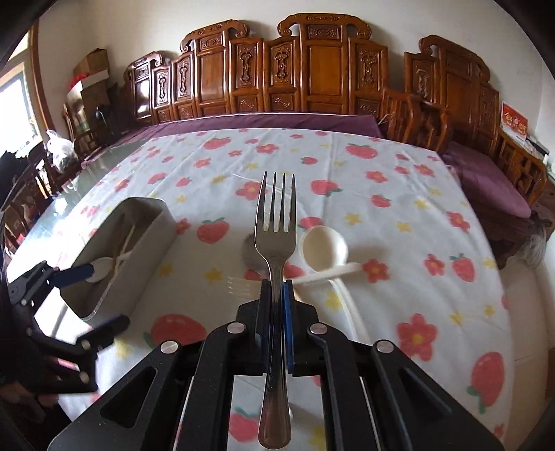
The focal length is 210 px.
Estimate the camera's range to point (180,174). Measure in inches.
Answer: 17.3
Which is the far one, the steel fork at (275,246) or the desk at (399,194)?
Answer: desk
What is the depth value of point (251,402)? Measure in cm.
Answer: 15.2
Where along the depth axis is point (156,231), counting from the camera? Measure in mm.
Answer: 257
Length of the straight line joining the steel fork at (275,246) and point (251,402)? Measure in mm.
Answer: 151
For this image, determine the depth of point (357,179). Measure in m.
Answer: 0.374
